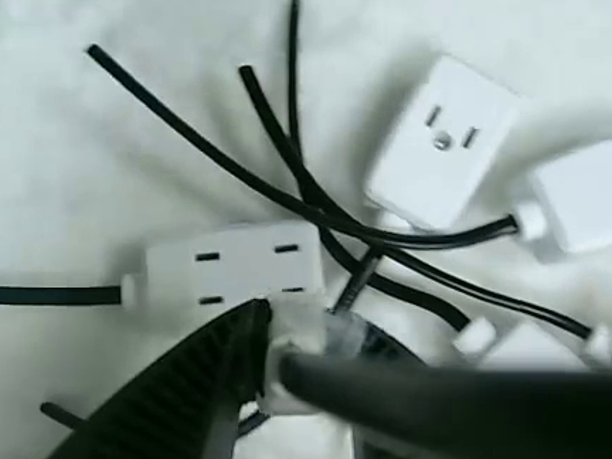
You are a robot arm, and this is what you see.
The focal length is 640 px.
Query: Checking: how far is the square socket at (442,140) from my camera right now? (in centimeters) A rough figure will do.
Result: Roughly 18 centimeters.
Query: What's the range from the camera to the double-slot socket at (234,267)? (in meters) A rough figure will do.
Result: Roughly 0.17 meters.
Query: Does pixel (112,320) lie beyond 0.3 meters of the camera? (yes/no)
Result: No.
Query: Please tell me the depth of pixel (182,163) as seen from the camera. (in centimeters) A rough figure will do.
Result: Roughly 20 centimeters.
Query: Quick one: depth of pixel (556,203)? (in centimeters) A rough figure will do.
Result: Roughly 17 centimeters.
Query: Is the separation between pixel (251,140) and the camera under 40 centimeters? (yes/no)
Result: Yes.
